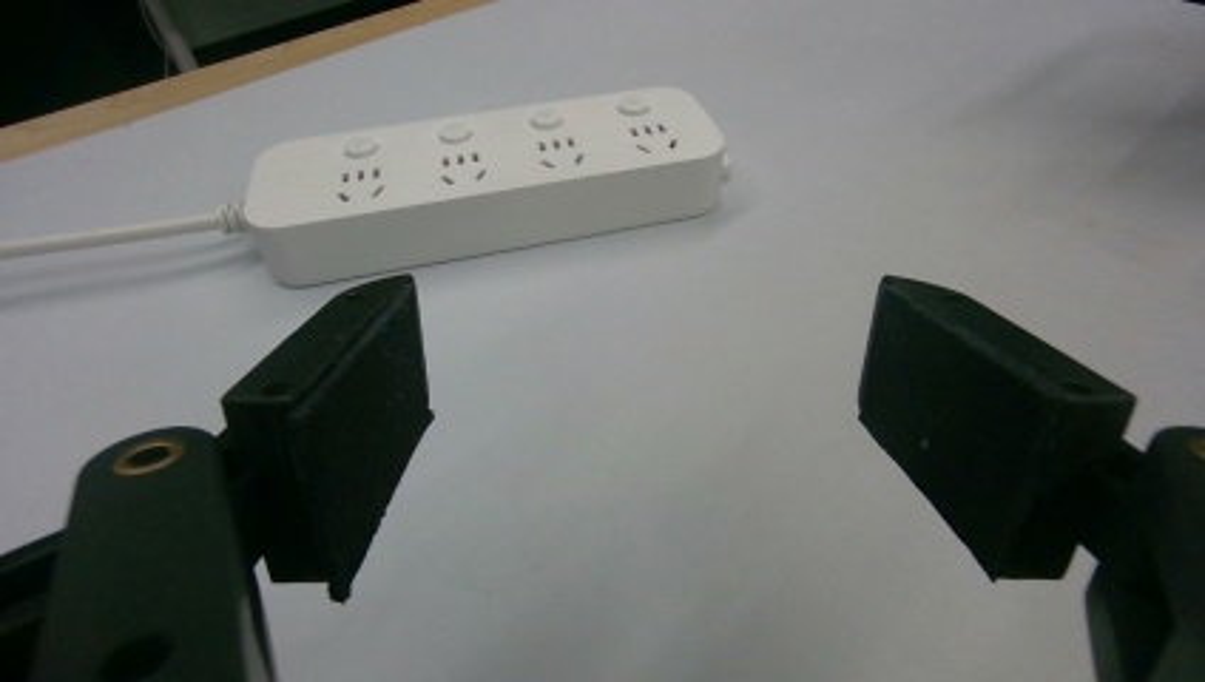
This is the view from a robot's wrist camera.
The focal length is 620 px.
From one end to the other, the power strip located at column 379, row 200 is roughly 20 centimeters.
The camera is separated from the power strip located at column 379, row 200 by 25 centimeters.
